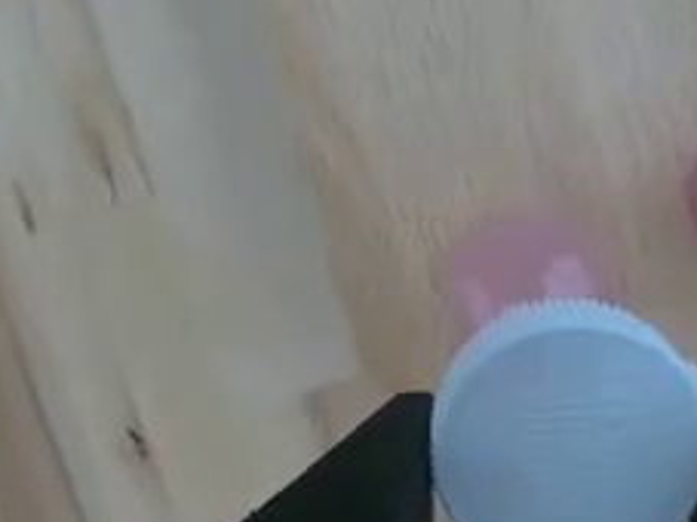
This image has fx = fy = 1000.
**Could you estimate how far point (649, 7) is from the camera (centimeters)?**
Roughly 15.1cm.

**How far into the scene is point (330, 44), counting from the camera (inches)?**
Roughly 6.0in.

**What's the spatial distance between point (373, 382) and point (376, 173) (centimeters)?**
Roughly 3.3cm.

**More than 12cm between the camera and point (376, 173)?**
Yes.

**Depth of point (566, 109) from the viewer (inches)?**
Roughly 6.0in.

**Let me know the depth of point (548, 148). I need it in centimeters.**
Roughly 15.4cm.

